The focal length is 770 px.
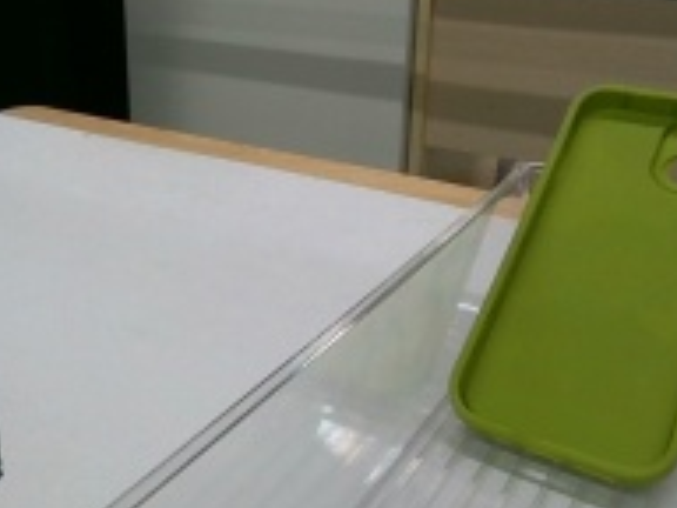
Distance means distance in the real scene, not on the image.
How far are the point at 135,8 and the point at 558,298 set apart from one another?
176.3 cm

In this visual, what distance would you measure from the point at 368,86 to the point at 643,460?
143.7cm

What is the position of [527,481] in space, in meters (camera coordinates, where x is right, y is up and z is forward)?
(0.060, -0.073, 0.249)

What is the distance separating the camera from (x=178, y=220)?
44.6cm

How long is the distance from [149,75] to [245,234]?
157.2 centimetres

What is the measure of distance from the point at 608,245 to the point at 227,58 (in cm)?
157.3

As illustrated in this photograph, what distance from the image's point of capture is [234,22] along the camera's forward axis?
1716mm

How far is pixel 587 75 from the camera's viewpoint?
1425 millimetres

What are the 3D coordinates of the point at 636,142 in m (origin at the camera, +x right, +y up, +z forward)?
(0.115, 0.043, 0.308)

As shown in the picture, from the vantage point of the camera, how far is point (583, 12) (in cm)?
138.6

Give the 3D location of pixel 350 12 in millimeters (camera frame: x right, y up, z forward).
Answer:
(22, 490, 1575)

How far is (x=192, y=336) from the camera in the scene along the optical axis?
1.070ft

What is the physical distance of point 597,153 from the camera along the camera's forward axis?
0.310 metres

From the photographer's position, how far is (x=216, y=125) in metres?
1.836

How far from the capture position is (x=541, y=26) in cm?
143.0

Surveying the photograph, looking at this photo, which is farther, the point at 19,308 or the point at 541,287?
the point at 19,308

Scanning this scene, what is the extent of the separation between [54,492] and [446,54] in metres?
1.419

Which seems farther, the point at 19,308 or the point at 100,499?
the point at 19,308

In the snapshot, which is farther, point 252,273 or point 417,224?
point 417,224

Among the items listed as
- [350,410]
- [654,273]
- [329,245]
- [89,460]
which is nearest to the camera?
[350,410]

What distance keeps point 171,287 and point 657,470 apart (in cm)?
22.5

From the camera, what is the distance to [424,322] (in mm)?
252

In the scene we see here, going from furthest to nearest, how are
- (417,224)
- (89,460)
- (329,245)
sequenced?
(417,224) → (329,245) → (89,460)
